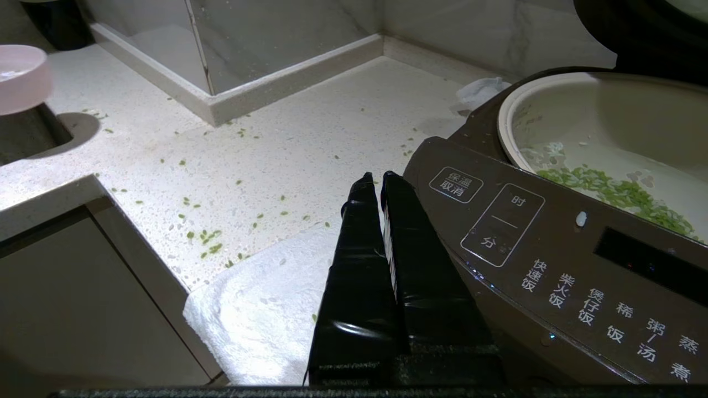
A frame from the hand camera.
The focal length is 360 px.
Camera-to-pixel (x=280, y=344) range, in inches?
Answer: I'd say 12.2 inches.
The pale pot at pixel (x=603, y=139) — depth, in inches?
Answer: Depth: 14.6 inches.
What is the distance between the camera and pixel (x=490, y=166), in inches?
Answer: Close to 7.7 inches.
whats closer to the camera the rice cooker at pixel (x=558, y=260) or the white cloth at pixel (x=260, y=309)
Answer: Closer: the rice cooker
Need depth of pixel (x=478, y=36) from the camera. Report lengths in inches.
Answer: Roughly 25.2 inches from the viewpoint.
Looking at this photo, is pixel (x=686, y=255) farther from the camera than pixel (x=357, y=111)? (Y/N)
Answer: N.
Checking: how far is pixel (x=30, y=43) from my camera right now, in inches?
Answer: Approximately 29.6 inches.
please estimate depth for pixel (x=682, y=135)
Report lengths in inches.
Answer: Close to 13.2 inches.
